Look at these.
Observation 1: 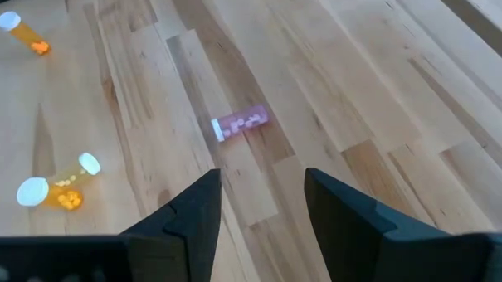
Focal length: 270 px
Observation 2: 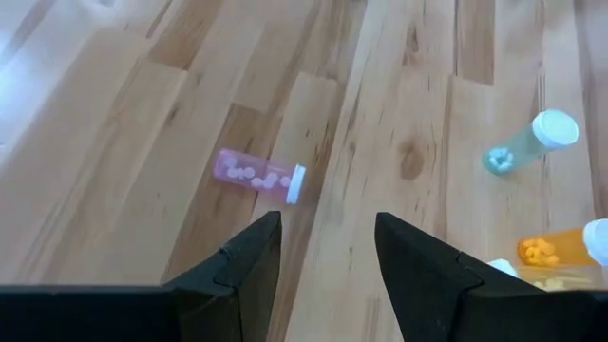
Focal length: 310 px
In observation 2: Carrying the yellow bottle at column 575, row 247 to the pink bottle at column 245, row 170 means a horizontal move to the left in the frame.
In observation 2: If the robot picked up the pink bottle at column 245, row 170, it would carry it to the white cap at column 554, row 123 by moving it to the right in the frame.
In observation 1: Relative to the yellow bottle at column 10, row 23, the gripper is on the right.
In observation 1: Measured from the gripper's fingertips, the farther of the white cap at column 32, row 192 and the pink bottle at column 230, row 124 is the white cap.
